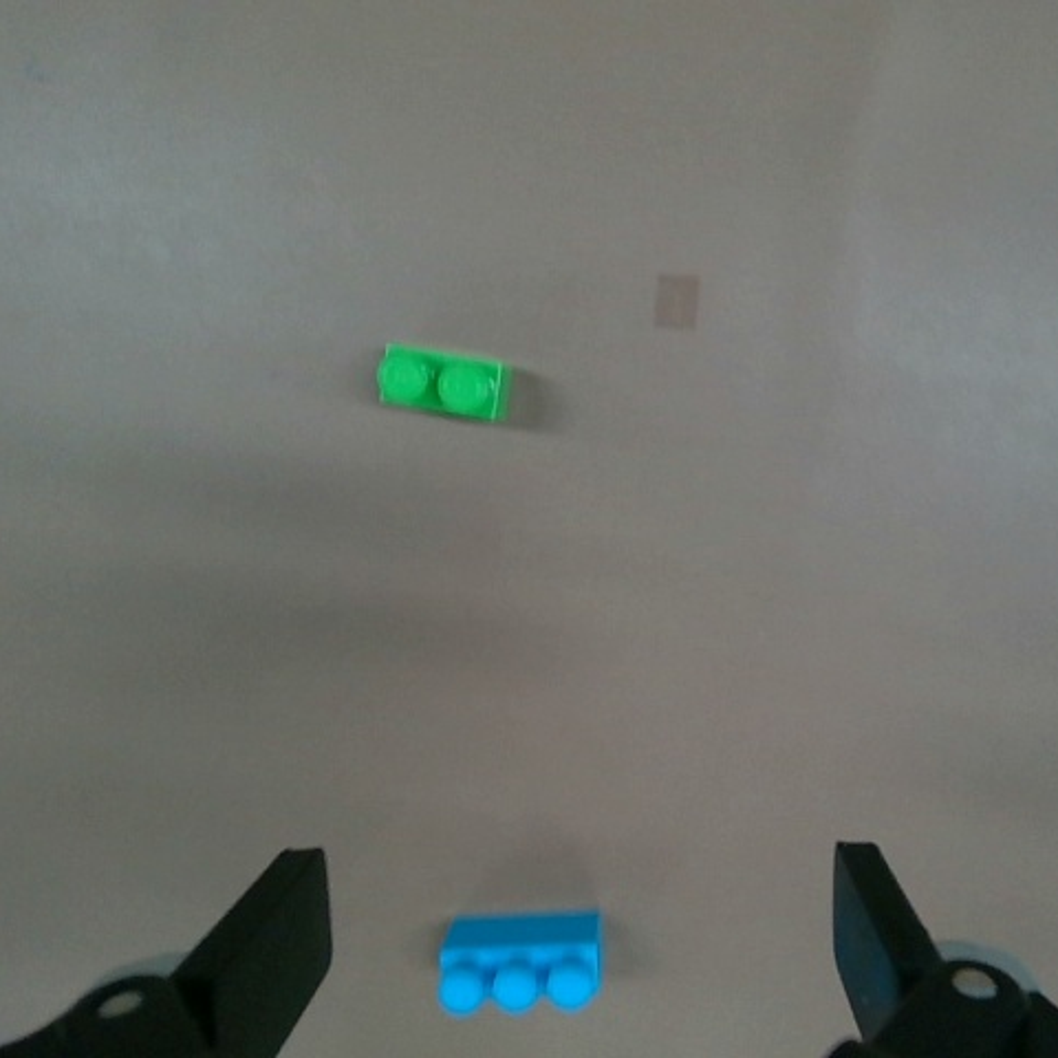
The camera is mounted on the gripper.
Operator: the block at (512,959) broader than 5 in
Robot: No.
